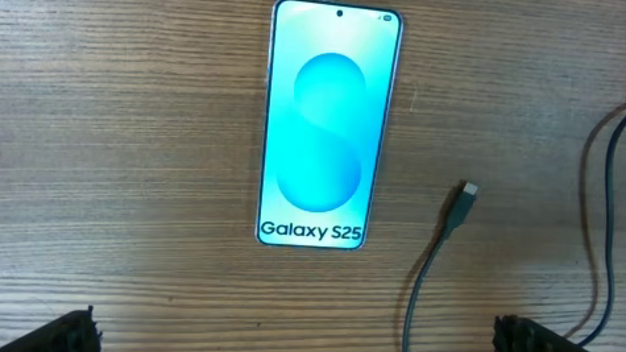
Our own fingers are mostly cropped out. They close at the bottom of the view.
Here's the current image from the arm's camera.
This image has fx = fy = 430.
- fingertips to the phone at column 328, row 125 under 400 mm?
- yes
